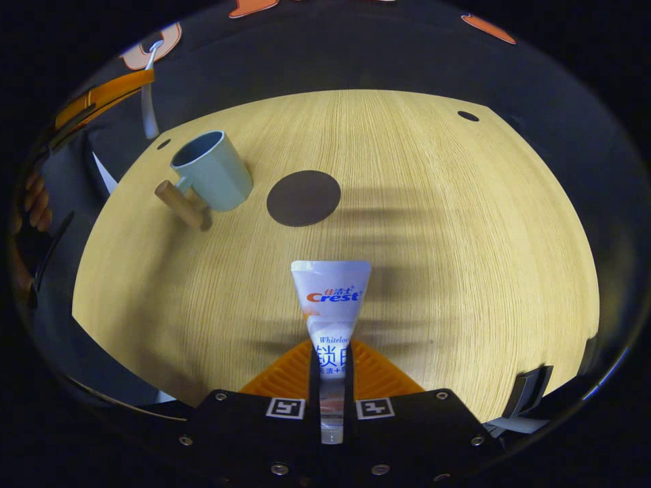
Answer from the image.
The width of the dark round coaster seen at (x=304, y=194) is 3 in.
From the lens, the toothpaste seen at (x=329, y=280) is about 5 in away.
The camera sees the dark round coaster seen at (x=304, y=194) at a depth of 9 in.
Straight-line distance, the toothpaste seen at (x=329, y=280) to the dark round coaster seen at (x=304, y=194): 6 in.
